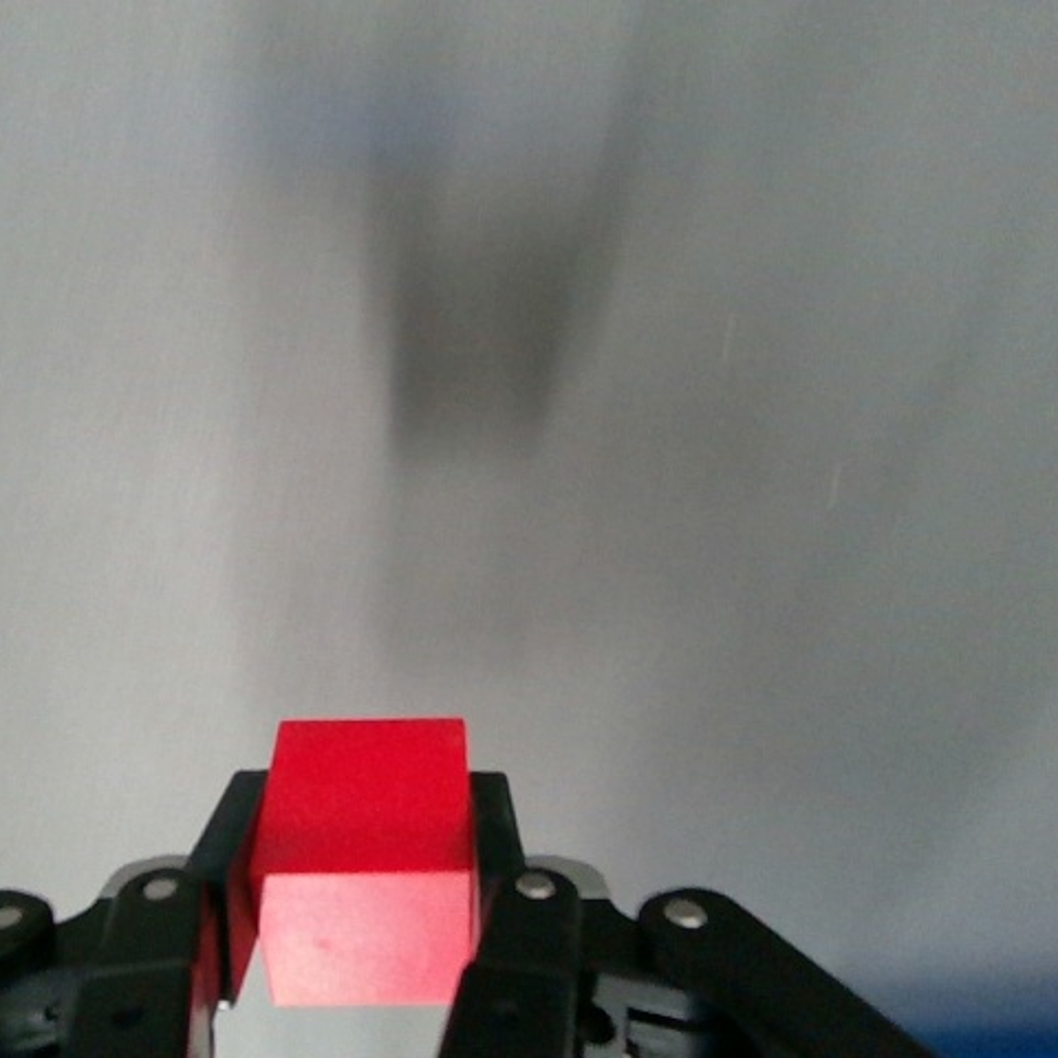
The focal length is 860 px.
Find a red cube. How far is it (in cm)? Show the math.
Location: (364, 843)
Edges: (363, 721), (363, 1003)
Apparent size = 1003 - 721 = 282 px
Real size ≈ 4.6 cm
Depth = focal length · real size / apparent size = 860 · 4.6 / 282 = 14.0 cm
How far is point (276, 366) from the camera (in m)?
0.206
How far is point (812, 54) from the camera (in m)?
0.174
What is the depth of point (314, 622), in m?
0.251
